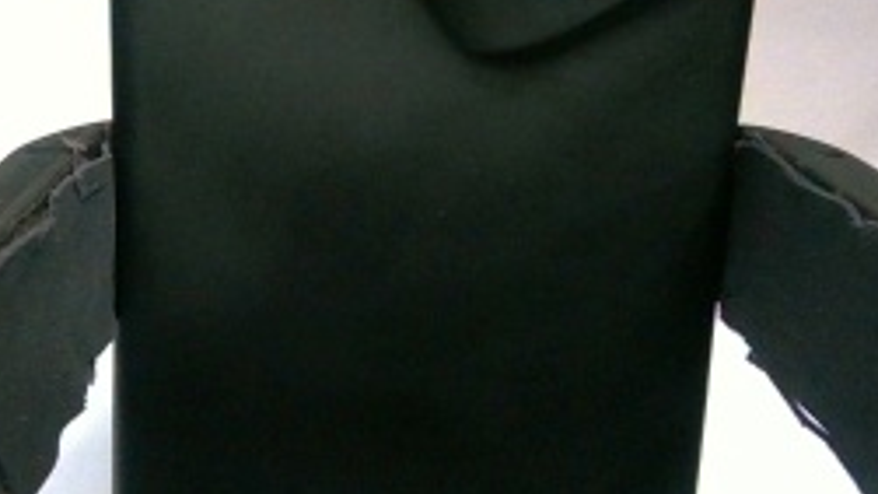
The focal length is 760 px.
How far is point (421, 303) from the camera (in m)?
0.088
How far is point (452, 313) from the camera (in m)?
0.088
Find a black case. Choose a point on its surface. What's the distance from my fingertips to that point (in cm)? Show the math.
Where the fingertips would meet: pixel (415, 195), depth ≈ 11.4 cm
Black case: pixel (425, 215), depth ≈ 8.6 cm
Ahead = object depth - fingertip depth = 8.6 - 11.4 = -2.8 cm
Right of the fingertips ≈ -0.1 cm
Down from the fingertips ≈ 0.1 cm
Total distance = √(ahead² + right² + down²) = √((-2.8)² + (-0.1)² + 0.1²) = 2.8 cm
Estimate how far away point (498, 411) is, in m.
0.090
